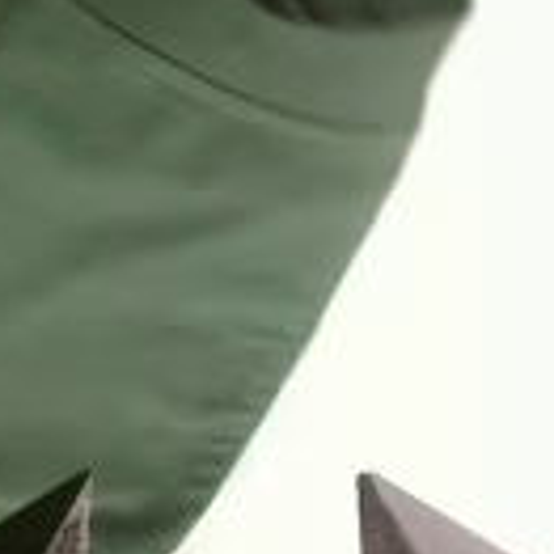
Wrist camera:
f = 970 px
- Quick one: depth of pixel x=429, y=23?
- 19.5 cm
- What distance separates pixel x=27, y=450 from the camera?
- 27.8 cm
- Can you estimate how far pixel x=27, y=450 is from pixel x=429, y=23?
- 16.6 cm
- Am I right that pixel x=429, y=120 is closer to the camera than pixel x=492, y=463, or not?
- yes
- Between pixel x=95, y=48 and pixel x=450, y=251, how far is it?
- 9.1 cm
- Give me the depth of pixel x=103, y=247.
- 23.5 cm
- What distance separates pixel x=450, y=251 from the camera?
- 22.4 cm
